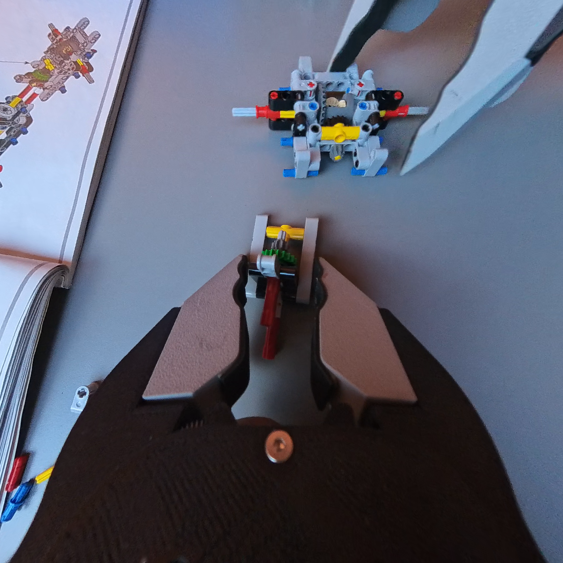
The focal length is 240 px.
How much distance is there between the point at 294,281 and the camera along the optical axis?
123 mm

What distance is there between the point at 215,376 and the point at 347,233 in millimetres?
126

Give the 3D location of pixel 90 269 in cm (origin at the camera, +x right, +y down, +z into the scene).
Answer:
(-12.3, -0.8, 15.2)

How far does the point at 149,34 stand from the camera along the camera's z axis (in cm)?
19.2

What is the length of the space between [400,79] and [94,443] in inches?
10.69

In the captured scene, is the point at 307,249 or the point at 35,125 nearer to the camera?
the point at 307,249

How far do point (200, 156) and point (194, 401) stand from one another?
0.544 ft

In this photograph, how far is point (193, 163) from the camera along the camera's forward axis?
0.552 ft

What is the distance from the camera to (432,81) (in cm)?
18.5

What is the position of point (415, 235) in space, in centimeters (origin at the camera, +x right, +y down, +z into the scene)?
(9.0, -3.1, 15.9)

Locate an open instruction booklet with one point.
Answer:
(45,152)

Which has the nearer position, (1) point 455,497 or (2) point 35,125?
(1) point 455,497

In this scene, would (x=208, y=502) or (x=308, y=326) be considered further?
(x=308, y=326)

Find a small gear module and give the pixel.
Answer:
(283,259)

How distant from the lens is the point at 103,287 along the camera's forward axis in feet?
0.491

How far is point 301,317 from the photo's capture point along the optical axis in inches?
5.80

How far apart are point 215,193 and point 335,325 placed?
12.8 centimetres

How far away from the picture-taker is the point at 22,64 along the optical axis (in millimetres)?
179

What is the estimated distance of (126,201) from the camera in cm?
16.2
